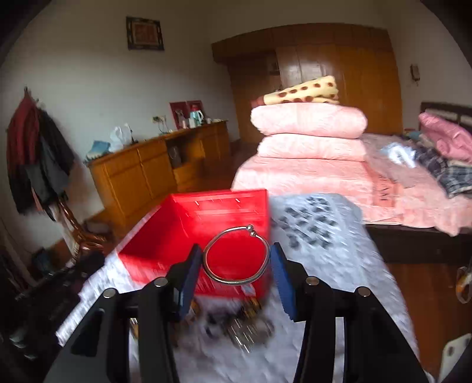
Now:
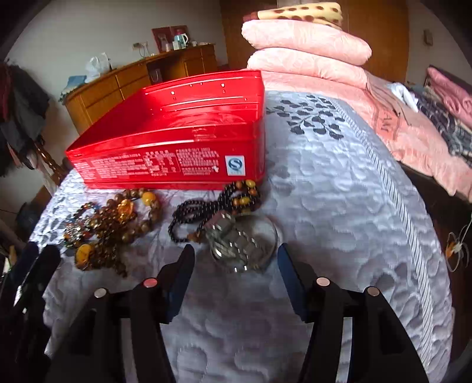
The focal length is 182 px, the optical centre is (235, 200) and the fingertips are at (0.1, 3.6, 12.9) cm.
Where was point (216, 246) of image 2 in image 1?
[235, 337]
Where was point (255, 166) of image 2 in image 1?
[262, 285]
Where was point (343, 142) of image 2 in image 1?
[330, 250]
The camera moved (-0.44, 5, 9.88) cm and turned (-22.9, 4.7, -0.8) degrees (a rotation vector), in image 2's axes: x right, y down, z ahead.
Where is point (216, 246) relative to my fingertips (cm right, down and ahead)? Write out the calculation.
Same point in image 1: (235, 337)
Lens distortion: too large to triangulate
Depth ~ 11.5 cm
Right of the camera = (x - centre x) * depth / focal length = (216 - 235) * 11.5 / 182 = -1.2 cm
Down from the camera = (y - centre y) * depth / focal length = (246 - 200) * 11.5 / 182 = 2.9 cm
From the fingertips = (right, down, depth) - fingertips = (-1.2, 2.9, 11.5) - (0.1, 3.6, 12.9) = (-1.3, -0.7, -1.4) cm
Between the fingers? maybe
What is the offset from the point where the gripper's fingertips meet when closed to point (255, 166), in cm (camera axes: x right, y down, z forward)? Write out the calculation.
Same point in image 1: (262, 285)
Lens distortion: too large to triangulate
Depth ~ 14.5 cm
Right of the camera = (x - centre x) * depth / focal length = (255 - 235) * 14.5 / 182 = 1.6 cm
Down from the camera = (y - centre y) * depth / focal length = (166 - 200) * 14.5 / 182 = -2.7 cm
From the fingertips = (right, down, depth) - fingertips = (1.6, -2.7, 14.5) - (0.1, 3.6, 12.9) = (1.5, -6.3, 1.6) cm
Between the fingers? no
